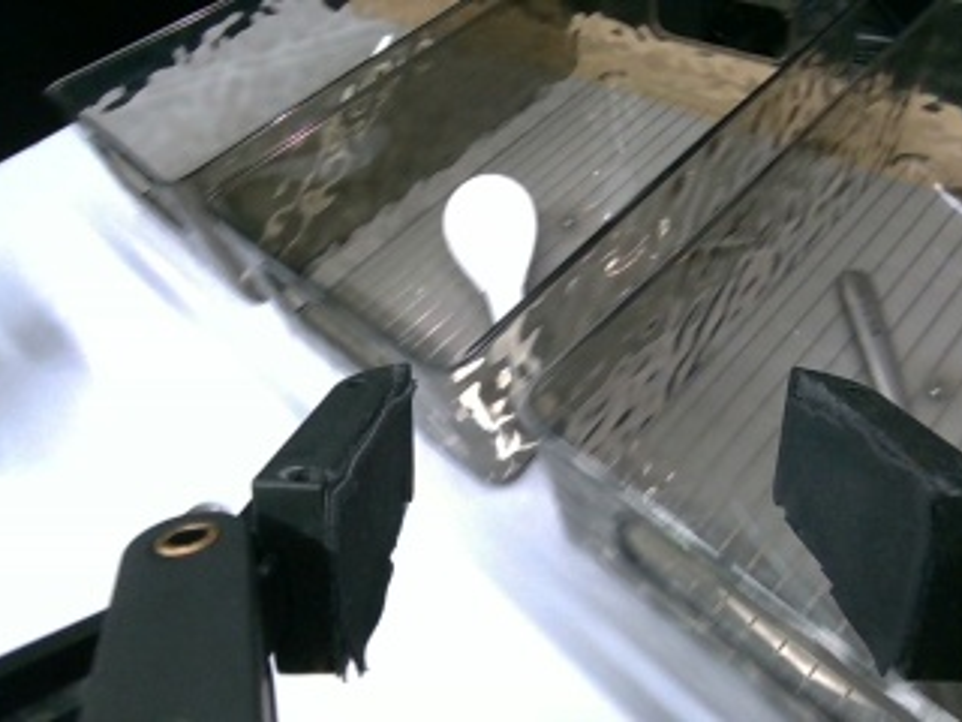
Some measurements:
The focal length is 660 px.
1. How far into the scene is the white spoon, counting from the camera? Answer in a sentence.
Its depth is about 0.311m.
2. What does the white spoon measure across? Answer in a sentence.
My estimate is 0.043m.
